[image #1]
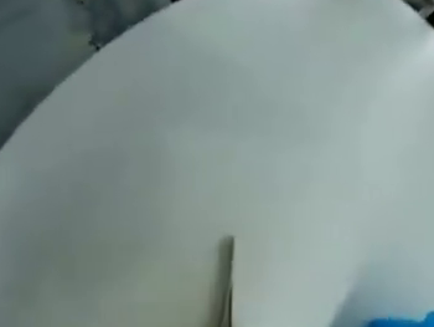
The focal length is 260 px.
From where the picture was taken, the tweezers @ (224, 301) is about 0.117 metres away.
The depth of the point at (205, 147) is 0.150 metres.
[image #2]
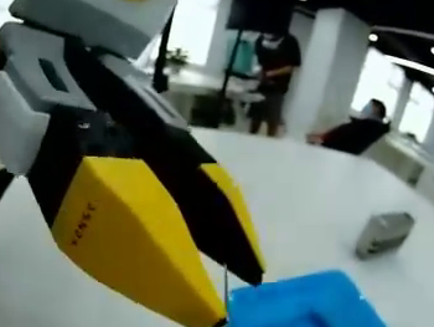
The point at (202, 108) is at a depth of 2.633 metres.
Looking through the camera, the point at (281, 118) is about 2.522 metres away.
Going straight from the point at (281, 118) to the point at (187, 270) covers 2.589 metres.
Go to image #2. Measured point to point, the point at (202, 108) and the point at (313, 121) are 1.838 metres apart.
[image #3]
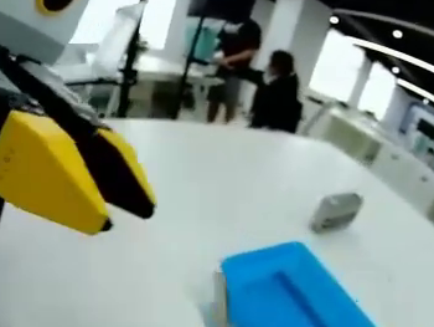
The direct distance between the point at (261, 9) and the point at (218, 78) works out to 2.668 metres.
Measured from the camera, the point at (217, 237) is 0.363 metres away.
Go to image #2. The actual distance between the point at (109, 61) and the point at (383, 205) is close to 0.648 metres.
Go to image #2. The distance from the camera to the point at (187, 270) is 0.056 metres.
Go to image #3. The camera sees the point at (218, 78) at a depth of 2.250 metres.
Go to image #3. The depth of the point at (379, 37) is 3.796 metres.
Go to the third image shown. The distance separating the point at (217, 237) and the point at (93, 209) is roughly 0.306 metres.
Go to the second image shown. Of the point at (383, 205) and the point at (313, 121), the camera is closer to the point at (383, 205).
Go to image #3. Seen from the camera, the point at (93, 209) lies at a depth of 0.074 metres.
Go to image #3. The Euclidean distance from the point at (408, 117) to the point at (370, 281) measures 6.483 metres.
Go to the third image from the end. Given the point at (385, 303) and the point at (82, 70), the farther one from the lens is the point at (82, 70).
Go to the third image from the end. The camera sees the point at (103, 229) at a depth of 0.123 metres.
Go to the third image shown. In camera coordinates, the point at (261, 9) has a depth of 3.935 metres.
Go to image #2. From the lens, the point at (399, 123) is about 4.822 metres away.
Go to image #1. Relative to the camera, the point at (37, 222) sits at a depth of 0.118 metres.
